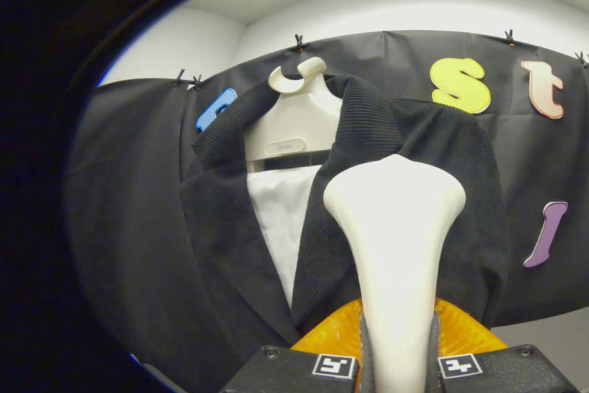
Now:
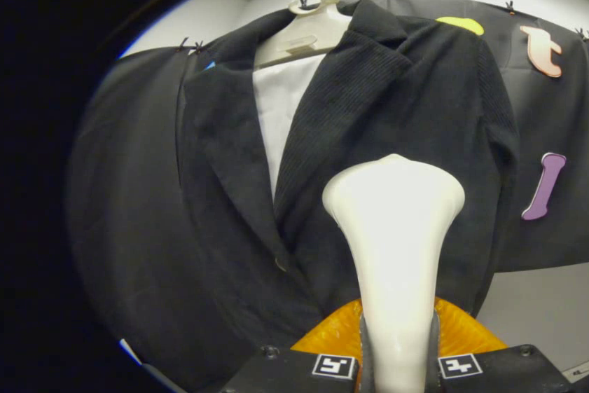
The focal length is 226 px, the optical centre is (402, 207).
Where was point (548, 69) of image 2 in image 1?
[550, 110]
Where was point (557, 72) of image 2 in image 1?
[559, 112]
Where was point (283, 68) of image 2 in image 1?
[277, 182]
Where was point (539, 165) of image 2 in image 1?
[541, 216]
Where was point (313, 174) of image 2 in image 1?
[324, 303]
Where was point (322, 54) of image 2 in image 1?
[315, 165]
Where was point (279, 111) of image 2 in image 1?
[282, 230]
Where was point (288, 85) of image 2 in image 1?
[286, 204]
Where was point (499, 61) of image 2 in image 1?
[500, 107]
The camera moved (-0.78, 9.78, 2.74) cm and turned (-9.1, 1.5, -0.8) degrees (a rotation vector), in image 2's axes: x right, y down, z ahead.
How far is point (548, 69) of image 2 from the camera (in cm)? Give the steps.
Match in image 1: (550, 110)
Lens distortion: too large to triangulate
Estimated depth ≈ 52.5 cm
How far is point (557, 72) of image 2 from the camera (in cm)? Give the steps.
Match in image 1: (559, 112)
Lens distortion: too large to triangulate
Estimated depth ≈ 52.5 cm
